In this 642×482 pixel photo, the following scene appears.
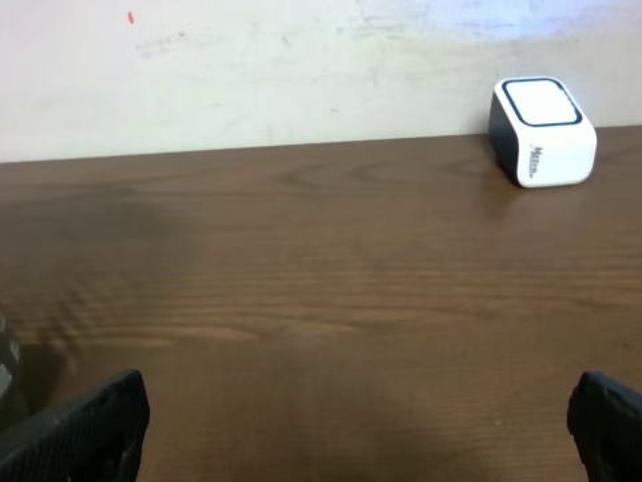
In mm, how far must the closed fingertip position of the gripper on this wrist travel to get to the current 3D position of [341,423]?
178

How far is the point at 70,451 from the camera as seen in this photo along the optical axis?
0.240 feet

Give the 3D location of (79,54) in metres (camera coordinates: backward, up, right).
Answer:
(-0.527, 0.218, -0.281)

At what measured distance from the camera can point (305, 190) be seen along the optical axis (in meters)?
0.491

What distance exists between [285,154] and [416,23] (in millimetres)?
227

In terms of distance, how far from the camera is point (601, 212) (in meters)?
0.416

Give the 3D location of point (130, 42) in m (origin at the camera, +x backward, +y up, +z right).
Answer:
(-0.520, 0.231, -0.220)

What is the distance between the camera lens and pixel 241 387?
0.931 feet

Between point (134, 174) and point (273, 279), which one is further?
point (134, 174)

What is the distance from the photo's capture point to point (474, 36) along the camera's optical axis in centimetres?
52.3

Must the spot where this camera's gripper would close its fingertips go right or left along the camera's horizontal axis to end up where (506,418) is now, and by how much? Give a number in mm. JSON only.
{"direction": "right", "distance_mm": 104}

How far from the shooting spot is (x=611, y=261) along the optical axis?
1.162ft

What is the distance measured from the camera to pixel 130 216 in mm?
467

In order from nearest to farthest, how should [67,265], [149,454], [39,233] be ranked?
1. [149,454]
2. [67,265]
3. [39,233]

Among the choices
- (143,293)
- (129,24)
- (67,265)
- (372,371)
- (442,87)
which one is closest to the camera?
(372,371)

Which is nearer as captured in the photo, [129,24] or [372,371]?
[372,371]

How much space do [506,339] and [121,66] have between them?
1.704 ft

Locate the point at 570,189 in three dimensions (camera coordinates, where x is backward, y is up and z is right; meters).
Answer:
(-0.456, 0.057, 0.275)

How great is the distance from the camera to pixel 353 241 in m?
0.405

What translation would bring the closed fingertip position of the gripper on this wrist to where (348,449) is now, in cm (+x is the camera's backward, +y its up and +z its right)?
(-14.9, -8.4, 0.9)

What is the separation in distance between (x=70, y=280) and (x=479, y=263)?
352 mm

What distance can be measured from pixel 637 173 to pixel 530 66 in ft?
0.621

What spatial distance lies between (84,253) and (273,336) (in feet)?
0.711

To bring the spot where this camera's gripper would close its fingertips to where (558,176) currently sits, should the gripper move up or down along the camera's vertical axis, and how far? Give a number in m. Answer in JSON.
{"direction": "up", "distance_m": 0.104}

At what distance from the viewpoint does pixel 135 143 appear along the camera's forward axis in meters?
0.590

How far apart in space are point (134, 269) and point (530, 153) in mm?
400

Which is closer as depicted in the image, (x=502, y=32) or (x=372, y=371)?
(x=372, y=371)
